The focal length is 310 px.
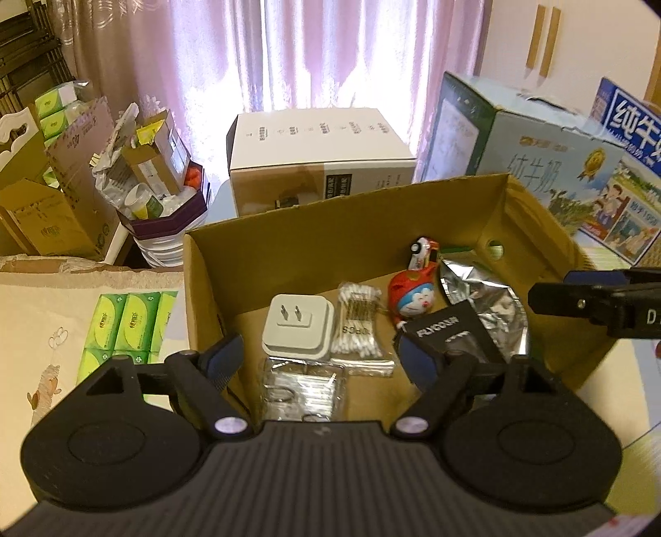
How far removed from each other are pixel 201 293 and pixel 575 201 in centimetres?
48.5

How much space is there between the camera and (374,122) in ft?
1.070

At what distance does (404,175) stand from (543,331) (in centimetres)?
22.2

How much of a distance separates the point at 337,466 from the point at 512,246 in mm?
348

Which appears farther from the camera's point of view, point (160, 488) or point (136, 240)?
point (136, 240)

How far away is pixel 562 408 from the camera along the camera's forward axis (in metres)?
0.053

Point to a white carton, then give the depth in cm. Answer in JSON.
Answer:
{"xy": [318, 153], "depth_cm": 27.8}

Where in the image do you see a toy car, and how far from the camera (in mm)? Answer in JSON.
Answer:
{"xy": [424, 250], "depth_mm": 309}

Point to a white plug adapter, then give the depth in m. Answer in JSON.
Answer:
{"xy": [298, 326], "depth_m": 0.271}

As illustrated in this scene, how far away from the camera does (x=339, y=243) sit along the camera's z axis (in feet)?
0.923

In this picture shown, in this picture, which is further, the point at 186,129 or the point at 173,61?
the point at 186,129

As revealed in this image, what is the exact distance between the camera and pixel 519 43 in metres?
0.628

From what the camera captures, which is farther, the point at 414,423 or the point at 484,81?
the point at 484,81

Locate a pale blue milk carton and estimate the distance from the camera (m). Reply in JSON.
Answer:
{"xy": [537, 165], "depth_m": 0.282}

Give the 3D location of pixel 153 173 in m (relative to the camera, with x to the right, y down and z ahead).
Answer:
(-0.452, -0.241, 0.707)

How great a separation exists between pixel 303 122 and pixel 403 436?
0.329 m

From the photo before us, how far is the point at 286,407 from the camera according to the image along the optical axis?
0.241m

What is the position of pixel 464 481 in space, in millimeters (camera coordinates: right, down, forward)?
(26, 40, 42)

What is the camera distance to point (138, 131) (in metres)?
0.691

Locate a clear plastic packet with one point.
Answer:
(306, 384)

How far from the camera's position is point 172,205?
0.767 m

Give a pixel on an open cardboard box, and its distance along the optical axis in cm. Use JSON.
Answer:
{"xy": [351, 207], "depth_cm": 25.2}

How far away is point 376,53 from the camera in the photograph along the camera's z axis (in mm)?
988
